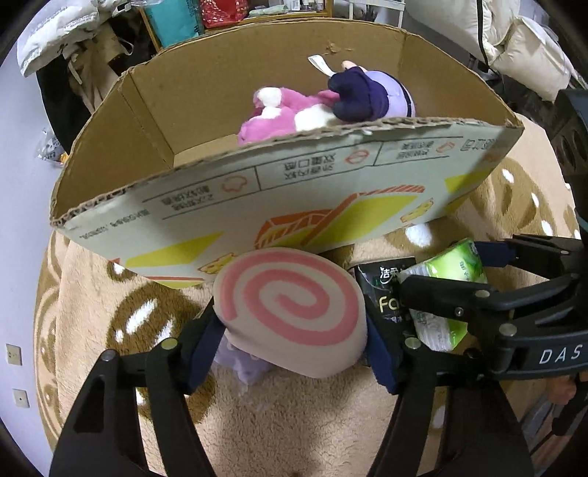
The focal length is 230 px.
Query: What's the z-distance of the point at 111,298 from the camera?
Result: approx. 0.150 metres
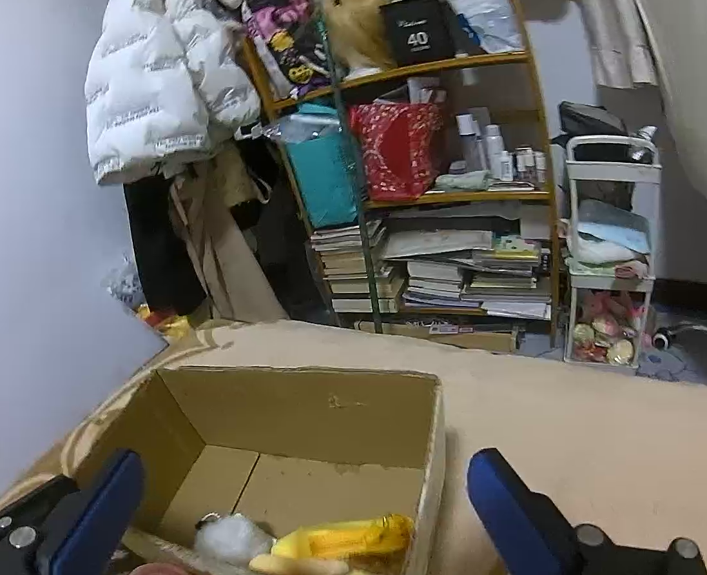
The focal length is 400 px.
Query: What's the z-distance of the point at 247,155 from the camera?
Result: approx. 1.149 metres
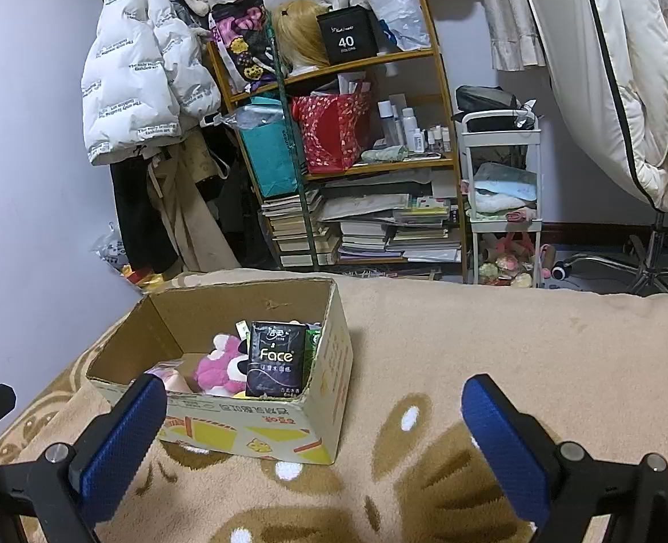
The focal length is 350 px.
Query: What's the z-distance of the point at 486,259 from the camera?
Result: approx. 1.065 metres
